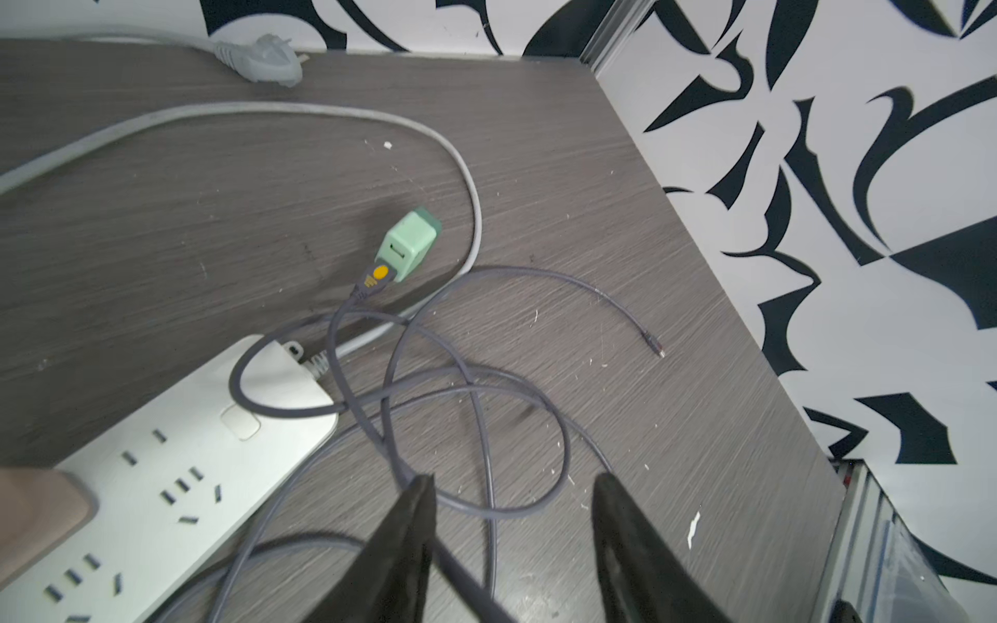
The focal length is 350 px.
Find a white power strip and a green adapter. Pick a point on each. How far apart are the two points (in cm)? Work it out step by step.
White power strip: pixel (178, 474), depth ≈ 17.1 cm
Green adapter: pixel (410, 239), depth ≈ 24.5 cm
Gap in the image plane ≈ 15.3 cm
Depth gap = 24.5 - 17.1 = 7.4 cm
Total distance = √(gap in the image plane² + depth gap²) = √(15.3² + 7.4²) = 17.0 cm
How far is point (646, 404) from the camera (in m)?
0.380
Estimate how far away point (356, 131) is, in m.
0.327
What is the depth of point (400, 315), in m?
0.282
